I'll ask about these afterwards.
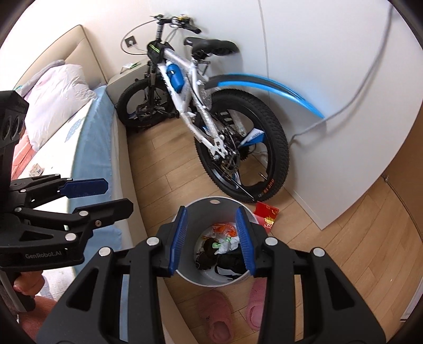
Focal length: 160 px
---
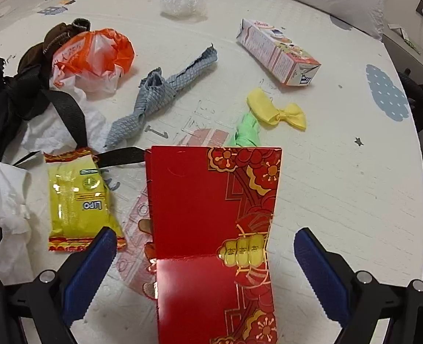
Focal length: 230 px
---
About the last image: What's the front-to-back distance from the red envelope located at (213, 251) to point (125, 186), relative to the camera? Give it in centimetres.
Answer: 2.5 cm
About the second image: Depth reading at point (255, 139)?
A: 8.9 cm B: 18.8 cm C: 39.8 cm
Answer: B
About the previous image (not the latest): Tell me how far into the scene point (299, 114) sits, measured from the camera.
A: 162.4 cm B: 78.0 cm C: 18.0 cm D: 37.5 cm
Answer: D
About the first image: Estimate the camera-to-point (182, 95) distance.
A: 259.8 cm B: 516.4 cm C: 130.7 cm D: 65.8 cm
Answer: D
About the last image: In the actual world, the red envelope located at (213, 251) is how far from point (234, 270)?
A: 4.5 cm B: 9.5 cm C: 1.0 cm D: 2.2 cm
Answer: D
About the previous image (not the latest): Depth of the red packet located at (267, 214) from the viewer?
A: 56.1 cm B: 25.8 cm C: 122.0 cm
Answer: A
